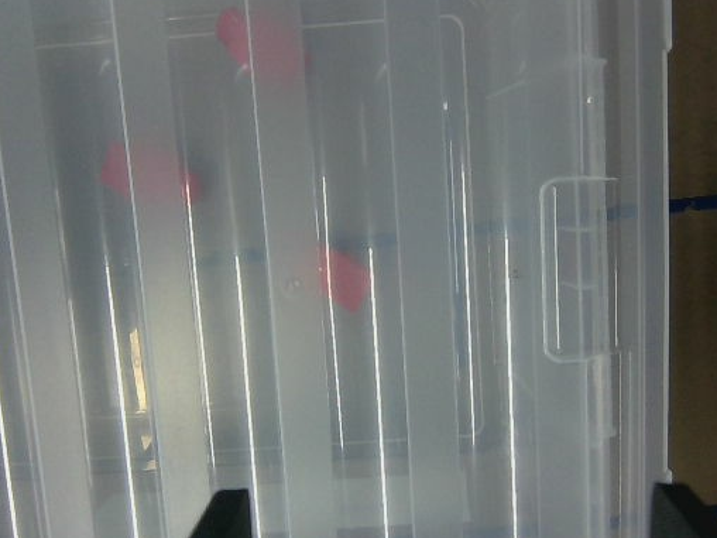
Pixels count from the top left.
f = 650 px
> What's the depth of the spot at pixel (x=681, y=514) in this frame?
Approx. 12.5cm.
> Estimate the camera's range to the spot at pixel (x=671, y=350).
Approx. 47.3cm.
> I'd like the distance from the camera to the spot at pixel (x=699, y=516).
Approx. 12.4cm.
> Does the spot at pixel (x=682, y=473) lie beyond 30cm of the camera? Reply YES or NO.
YES.
> Compute the depth of the spot at pixel (x=690, y=452) in camera coordinates.
Approx. 48.3cm.
> Say the depth of the spot at pixel (x=678, y=431).
Approx. 48.1cm.
> For this image, determine the depth of the spot at pixel (x=686, y=266).
Approx. 46.4cm.
